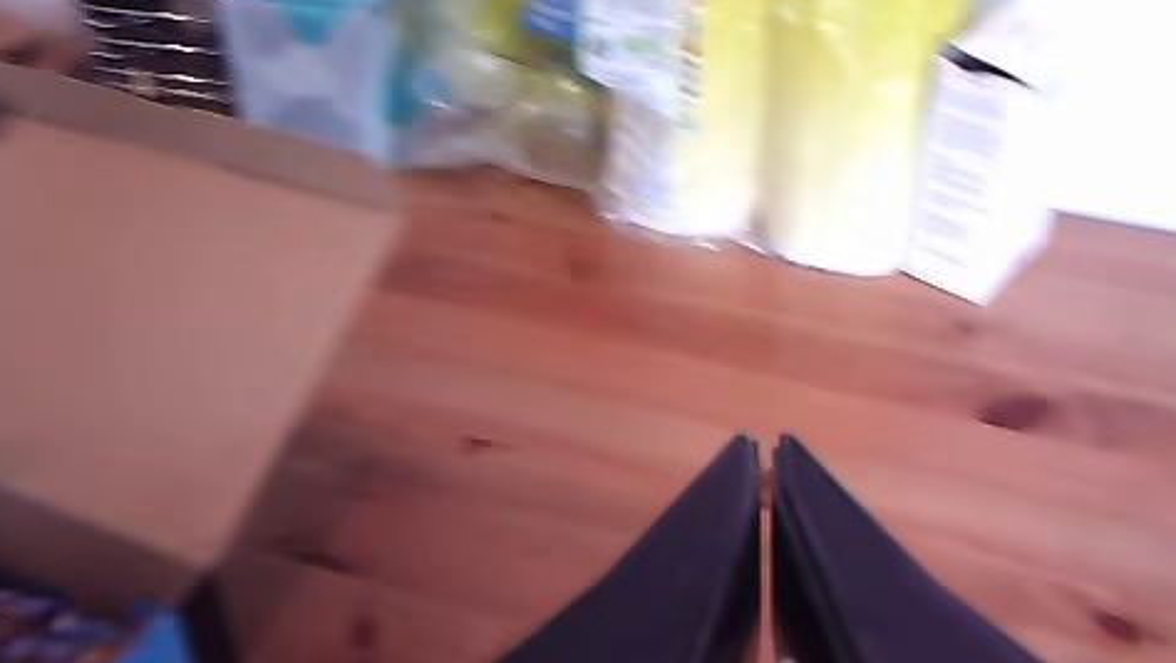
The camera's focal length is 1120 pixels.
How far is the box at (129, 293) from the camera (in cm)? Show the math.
Actual size ≈ 18.3 cm
Opposite edges: (53, 585), (178, 109)
Apparent size = √((178 - 53)² + (585 - 109)²) = 492 px
Distance = focal length × actual size / apparent size = 1120 × 18.3 / 492 = 41.7 cm
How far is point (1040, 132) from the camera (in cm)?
63.7
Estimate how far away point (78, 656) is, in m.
0.398
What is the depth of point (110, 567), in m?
0.394
